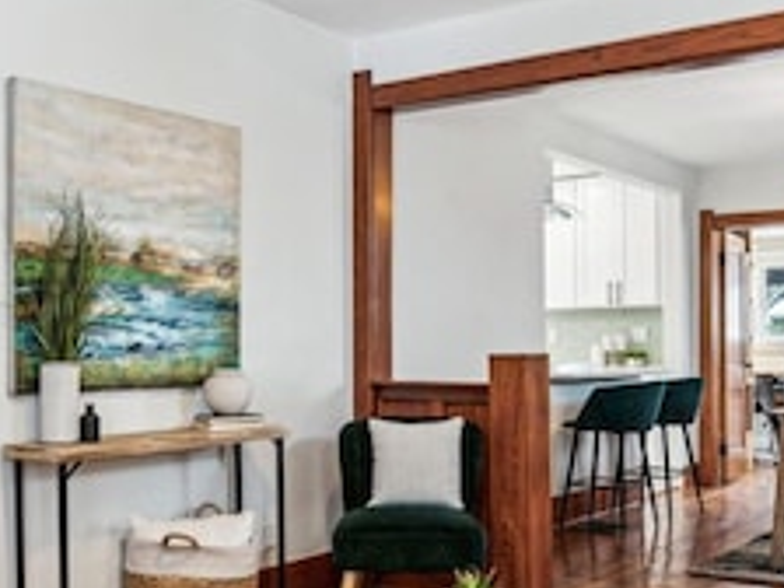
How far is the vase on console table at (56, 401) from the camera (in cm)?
362.3
